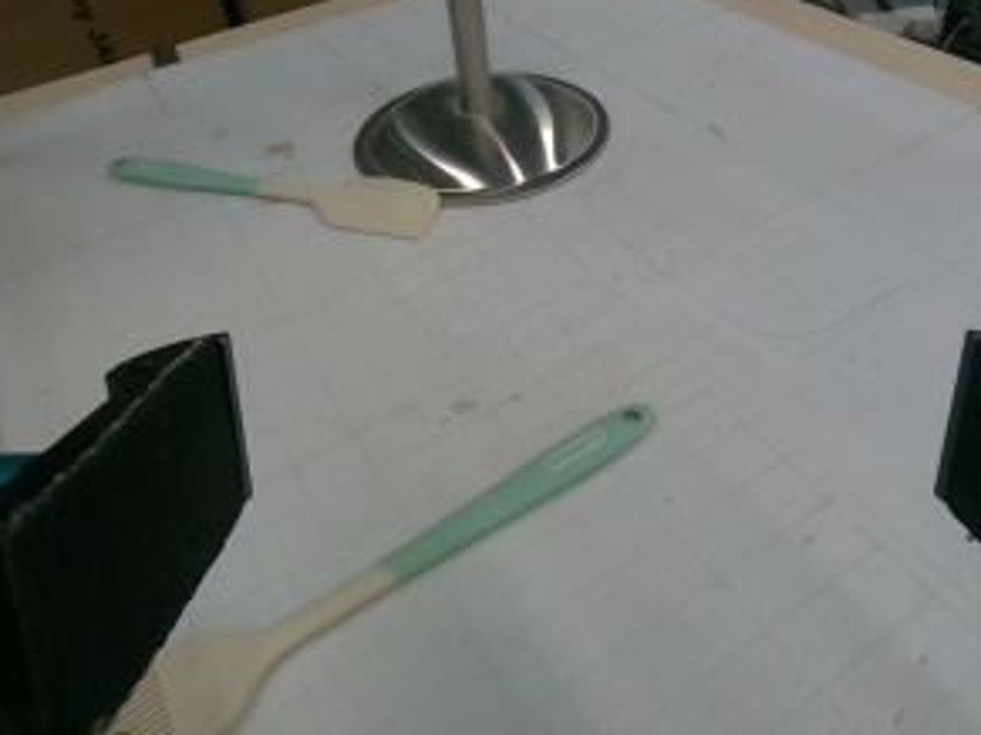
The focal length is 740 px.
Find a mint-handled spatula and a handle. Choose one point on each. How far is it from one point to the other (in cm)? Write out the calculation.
Mint-handled spatula: at (365, 203), depth ≈ 38.1 cm
Handle: at (598, 443), depth ≈ 25.4 cm
Gap in the image plane ≈ 14.9 cm
Depth gap = 38.1 − 25.4 = 12.7 cm
Distance = √(gap in the image plane² + depth gap²) = √(14.9² + 12.7²) = 19.6 cm
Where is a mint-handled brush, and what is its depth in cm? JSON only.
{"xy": [193, 696], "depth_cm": 20.3}
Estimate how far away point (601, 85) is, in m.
0.458
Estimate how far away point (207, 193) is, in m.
0.406
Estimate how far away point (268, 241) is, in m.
0.369
